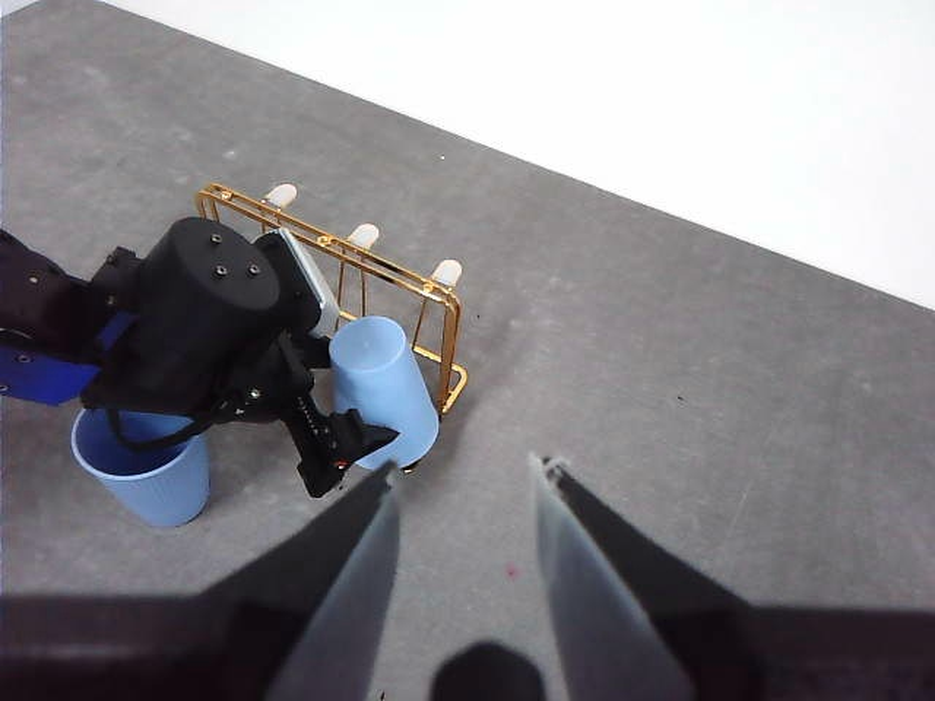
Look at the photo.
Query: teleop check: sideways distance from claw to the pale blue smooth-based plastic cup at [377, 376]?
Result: left by 7.1 centimetres
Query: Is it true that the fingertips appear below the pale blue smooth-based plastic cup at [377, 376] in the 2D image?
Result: yes
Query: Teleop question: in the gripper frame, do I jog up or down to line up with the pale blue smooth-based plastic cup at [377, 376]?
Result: down
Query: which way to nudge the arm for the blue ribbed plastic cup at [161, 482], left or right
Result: left
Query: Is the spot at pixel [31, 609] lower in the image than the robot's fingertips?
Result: yes
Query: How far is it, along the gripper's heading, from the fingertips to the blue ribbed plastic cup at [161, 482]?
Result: approx. 28.1 centimetres
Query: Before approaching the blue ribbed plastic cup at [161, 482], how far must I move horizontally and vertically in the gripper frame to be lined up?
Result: left by 21.5 centimetres; down by 17.5 centimetres
